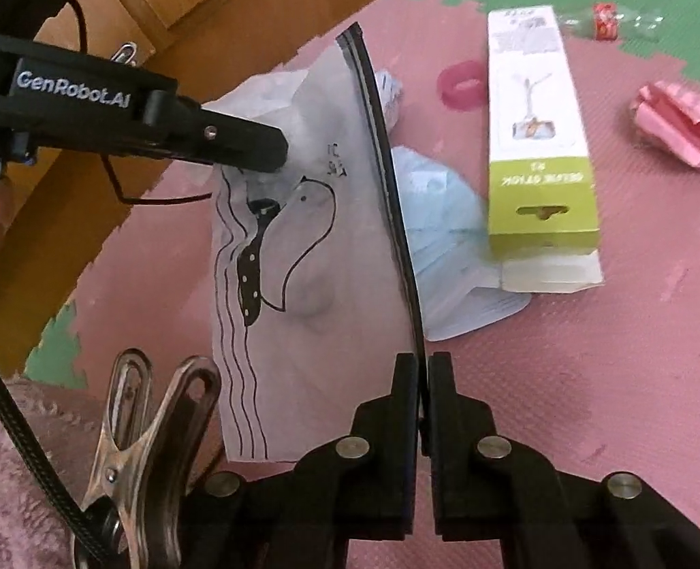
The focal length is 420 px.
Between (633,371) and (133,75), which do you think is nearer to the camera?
(133,75)

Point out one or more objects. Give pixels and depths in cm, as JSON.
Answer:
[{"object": "light blue packet", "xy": [447, 222], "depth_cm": 21.7}, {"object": "bag", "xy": [304, 236], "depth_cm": 15.7}]

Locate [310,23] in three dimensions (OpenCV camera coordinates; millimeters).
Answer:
(-61, -309, 433)

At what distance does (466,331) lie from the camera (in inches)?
7.77

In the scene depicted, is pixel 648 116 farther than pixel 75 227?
No

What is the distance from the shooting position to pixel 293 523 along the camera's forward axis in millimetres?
63

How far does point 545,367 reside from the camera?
0.180 m

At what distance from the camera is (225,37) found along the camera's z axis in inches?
15.32

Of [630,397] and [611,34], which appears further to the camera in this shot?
[611,34]

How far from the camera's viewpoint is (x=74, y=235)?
1.355 feet

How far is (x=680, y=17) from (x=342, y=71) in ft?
1.142

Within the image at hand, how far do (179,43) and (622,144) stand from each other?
41.8 centimetres

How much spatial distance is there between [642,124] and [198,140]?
0.219m

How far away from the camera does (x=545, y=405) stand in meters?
0.172

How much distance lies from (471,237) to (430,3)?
0.342m

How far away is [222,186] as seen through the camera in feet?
0.585

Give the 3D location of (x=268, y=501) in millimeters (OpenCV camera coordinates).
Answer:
(-17, 42, 73)

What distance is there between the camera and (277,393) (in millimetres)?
167
